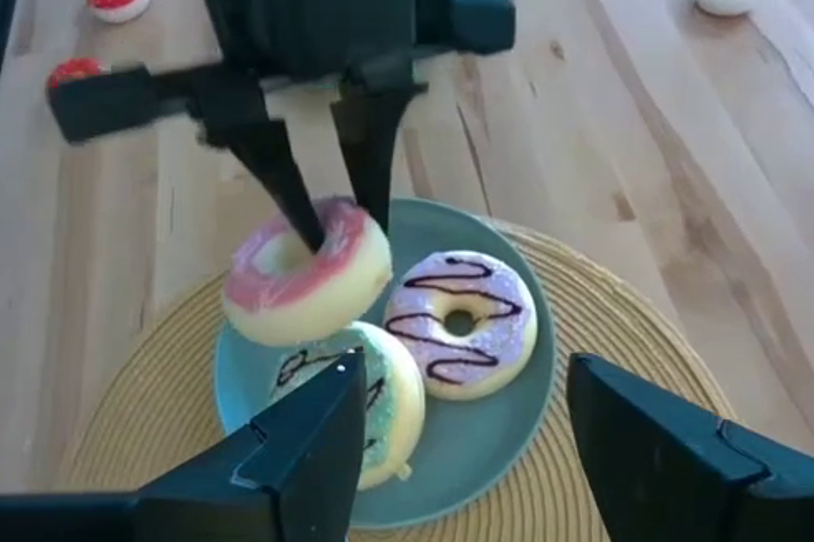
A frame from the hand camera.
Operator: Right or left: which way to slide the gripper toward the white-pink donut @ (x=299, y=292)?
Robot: Left.
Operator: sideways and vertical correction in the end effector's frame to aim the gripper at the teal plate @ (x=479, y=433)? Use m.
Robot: 0.017 m right, 0.112 m down.
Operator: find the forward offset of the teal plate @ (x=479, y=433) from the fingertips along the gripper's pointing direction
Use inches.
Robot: 5.6 in.
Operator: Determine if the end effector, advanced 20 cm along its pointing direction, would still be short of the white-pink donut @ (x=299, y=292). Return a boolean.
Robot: False
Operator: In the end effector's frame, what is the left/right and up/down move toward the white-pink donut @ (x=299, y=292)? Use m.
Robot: 0.062 m left, 0.021 m down.
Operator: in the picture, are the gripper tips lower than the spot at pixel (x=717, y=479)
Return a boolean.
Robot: False.
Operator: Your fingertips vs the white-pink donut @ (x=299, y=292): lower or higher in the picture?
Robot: Lower.
